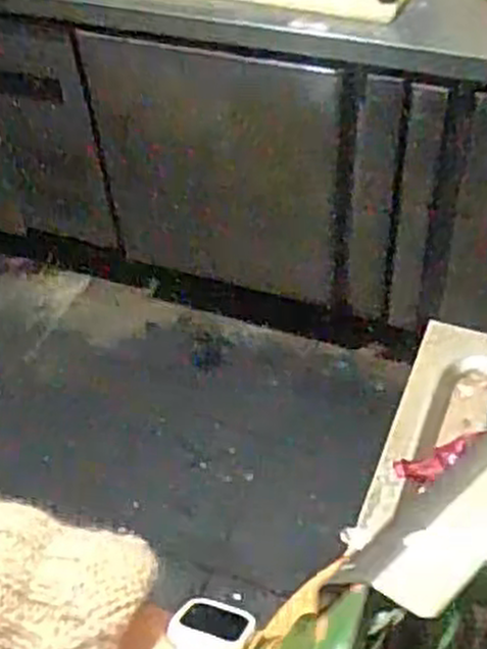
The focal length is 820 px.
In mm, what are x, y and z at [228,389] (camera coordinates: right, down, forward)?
(-34, 141, 1768)

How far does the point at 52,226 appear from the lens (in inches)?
68.79

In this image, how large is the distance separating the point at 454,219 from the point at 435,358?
25.53 inches

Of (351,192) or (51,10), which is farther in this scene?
(351,192)

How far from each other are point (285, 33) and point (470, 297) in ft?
2.003

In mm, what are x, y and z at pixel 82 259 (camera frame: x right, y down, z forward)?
(-358, -143, 1807)

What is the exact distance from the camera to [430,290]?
156.3 cm

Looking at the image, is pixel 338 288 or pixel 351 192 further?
pixel 338 288

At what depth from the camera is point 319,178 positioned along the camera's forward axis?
1482 mm

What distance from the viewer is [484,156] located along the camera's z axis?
128.5 cm

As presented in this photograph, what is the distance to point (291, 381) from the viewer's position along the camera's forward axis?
1758 millimetres

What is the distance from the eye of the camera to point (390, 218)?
1.488 metres

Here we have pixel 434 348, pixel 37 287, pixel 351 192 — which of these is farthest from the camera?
pixel 37 287

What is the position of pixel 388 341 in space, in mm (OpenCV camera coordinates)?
(292, 35, 1655)

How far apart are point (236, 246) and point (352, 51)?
0.553 meters

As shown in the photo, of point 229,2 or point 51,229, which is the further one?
point 51,229

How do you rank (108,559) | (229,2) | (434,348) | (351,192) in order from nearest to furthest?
(108,559) → (434,348) → (229,2) → (351,192)

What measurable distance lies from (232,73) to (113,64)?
217mm

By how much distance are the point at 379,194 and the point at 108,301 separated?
0.680 meters

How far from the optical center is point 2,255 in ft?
5.977

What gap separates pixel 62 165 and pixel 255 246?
0.419 m

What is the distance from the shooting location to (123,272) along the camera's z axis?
1802 mm

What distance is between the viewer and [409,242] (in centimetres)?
151.0
